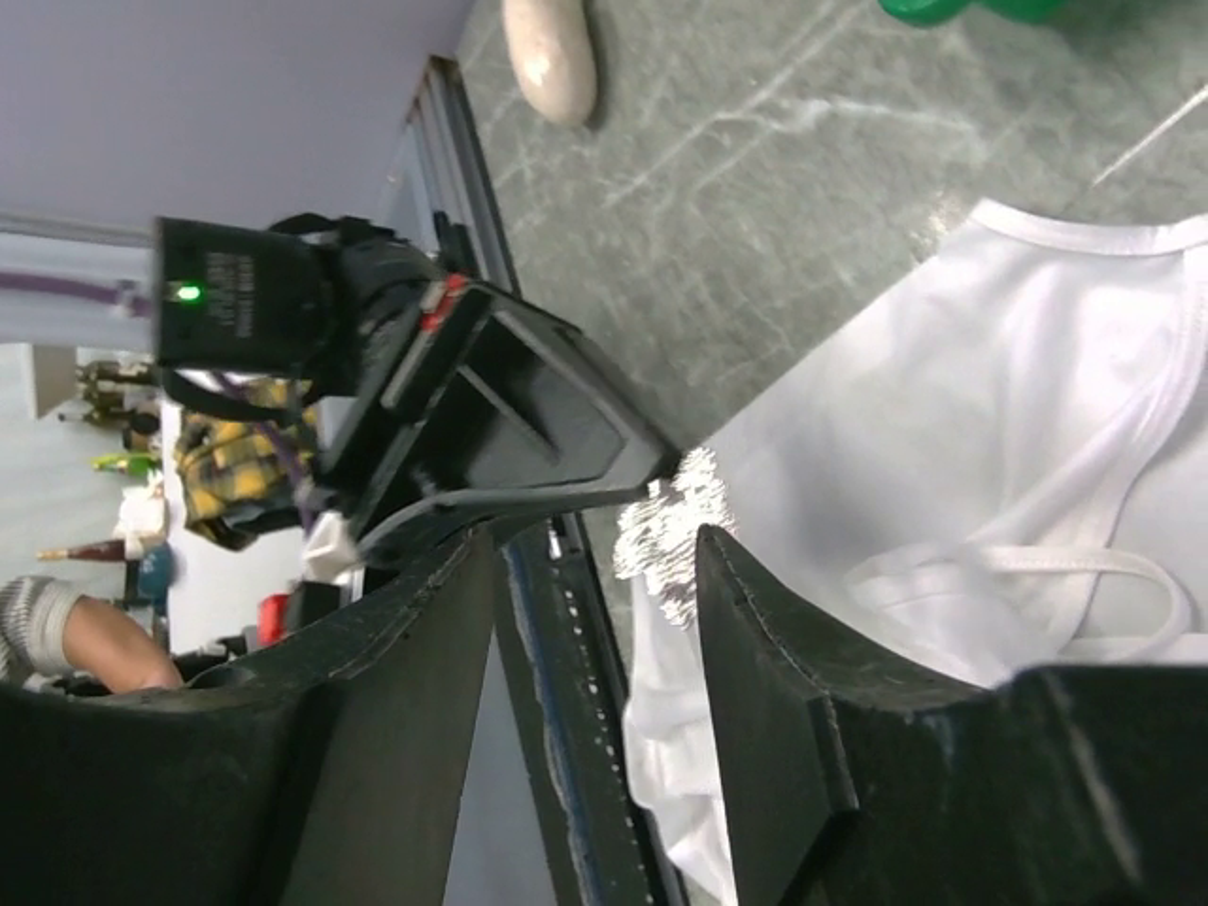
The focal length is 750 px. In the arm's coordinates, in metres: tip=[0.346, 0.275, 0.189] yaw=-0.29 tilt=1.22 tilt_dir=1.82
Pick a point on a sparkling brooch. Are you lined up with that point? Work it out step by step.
Sparkling brooch: pixel (676, 520)
Going straight down, the gripper lands at: (1013, 521)
Gap right in the picture ≈ -0.017 m
Gap up in the picture ≈ 0.003 m
Picture right, in the arm's axes = (cos(yaw), sin(yaw)) = (cos(-0.29), sin(-0.29)) = (0.958, -0.286)
Picture up, in the arm's axes = (-sin(yaw), cos(yaw)) = (0.286, 0.958)
Move = gap right * picture right + gap up * picture up = -0.017 * (0.958, -0.286) + 0.003 * (0.286, 0.958) = (-0.015, 0.008) m
Target = tip + move = (0.346, 0.275) + (-0.015, 0.008) = (0.331, 0.283) m
Length of the move = sqrt((-0.015)^2 + 0.008^2) = 0.017 m
Lined up (within 0.02 m)? 0.017 < 0.02, so yes
